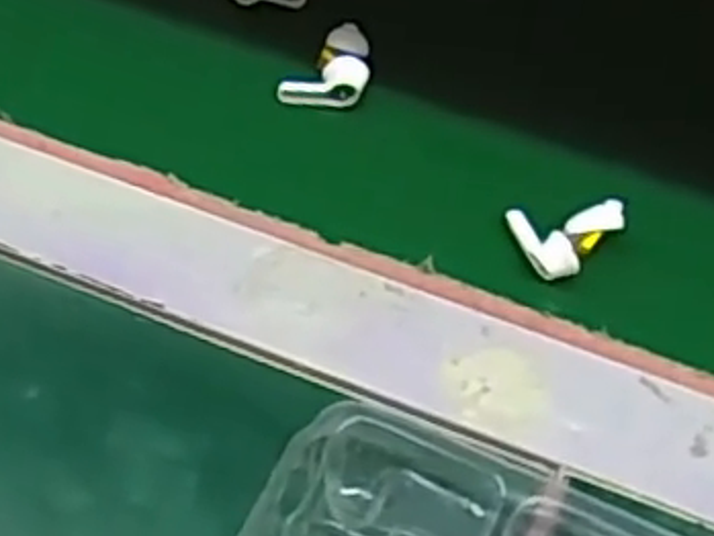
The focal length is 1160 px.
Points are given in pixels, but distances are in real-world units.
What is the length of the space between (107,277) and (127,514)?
0.079m

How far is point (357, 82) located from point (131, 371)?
140 millimetres

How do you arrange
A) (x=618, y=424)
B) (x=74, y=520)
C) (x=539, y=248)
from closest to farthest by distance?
(x=74, y=520)
(x=618, y=424)
(x=539, y=248)

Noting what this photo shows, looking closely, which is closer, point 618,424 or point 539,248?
point 618,424

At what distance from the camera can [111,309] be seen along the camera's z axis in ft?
1.103

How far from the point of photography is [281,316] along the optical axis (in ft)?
1.137

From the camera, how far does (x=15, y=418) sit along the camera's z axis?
0.318 metres

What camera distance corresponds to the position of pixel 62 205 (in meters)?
0.362

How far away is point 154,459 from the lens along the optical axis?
0.316m

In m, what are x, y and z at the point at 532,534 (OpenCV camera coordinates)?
(0.047, 0.072, 0.318)

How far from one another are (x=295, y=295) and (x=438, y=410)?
0.055m

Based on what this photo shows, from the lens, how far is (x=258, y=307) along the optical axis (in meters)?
0.347

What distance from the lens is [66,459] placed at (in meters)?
0.313

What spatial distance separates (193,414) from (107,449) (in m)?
0.026

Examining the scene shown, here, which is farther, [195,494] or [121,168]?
[121,168]

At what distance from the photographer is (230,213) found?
1.208 feet

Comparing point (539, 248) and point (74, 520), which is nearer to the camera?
point (74, 520)

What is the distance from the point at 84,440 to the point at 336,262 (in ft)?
0.318

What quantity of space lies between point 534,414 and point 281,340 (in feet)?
0.249

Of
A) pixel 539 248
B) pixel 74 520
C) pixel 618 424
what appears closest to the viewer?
pixel 74 520

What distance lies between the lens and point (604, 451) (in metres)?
0.336

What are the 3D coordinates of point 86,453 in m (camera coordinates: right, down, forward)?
(-0.075, 0.051, 0.314)

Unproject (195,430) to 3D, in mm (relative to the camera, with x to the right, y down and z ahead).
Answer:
(-45, 46, 321)
